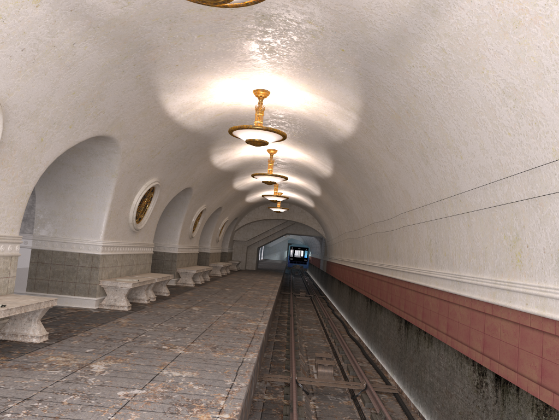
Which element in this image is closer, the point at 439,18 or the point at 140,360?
the point at 439,18

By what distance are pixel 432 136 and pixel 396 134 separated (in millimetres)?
1117

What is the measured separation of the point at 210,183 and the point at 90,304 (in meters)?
6.84

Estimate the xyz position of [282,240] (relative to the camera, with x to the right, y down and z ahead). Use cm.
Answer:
(40, 411, 6449)

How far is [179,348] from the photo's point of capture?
6072mm

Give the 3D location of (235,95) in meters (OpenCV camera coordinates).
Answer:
(-0.78, -2.01, 8.49)

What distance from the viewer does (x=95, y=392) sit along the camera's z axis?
411 cm

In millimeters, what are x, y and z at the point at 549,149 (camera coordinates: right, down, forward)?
(2082, -464, 3726)

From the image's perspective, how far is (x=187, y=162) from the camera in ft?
37.6

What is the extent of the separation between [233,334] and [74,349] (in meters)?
2.48

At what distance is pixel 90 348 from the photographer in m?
5.66

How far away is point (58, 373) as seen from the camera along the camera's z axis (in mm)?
4571

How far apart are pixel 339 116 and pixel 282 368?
5083 mm

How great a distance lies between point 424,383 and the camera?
7.51 metres

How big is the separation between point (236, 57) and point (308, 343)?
883 centimetres

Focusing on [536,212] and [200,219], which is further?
[200,219]

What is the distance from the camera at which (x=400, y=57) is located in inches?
202

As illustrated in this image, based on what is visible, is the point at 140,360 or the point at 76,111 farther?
the point at 76,111

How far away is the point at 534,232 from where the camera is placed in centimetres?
419

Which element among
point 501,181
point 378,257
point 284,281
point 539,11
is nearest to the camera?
point 539,11

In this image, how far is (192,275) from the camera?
1488cm

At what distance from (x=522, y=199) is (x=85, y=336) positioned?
538 centimetres

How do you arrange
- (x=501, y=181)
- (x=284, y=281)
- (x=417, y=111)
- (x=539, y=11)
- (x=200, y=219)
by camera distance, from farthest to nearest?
(x=284, y=281), (x=200, y=219), (x=417, y=111), (x=501, y=181), (x=539, y=11)
